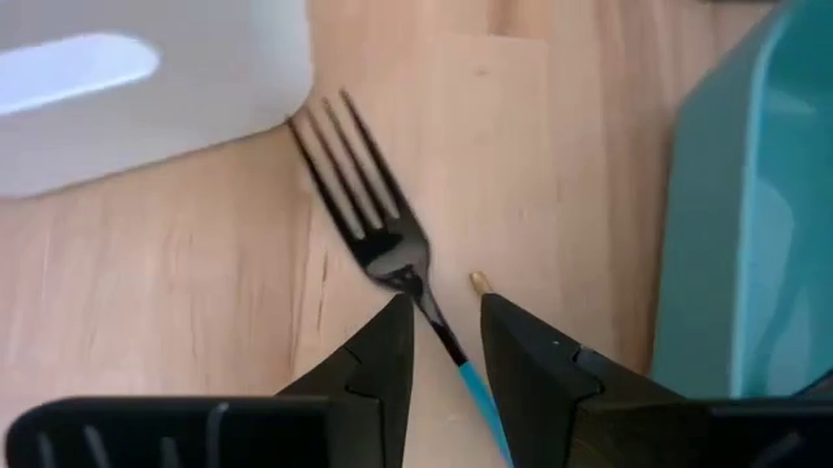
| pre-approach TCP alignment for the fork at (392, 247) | Left 0.7 in, up 0.1 in. |
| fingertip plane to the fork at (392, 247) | 1.5 in. |
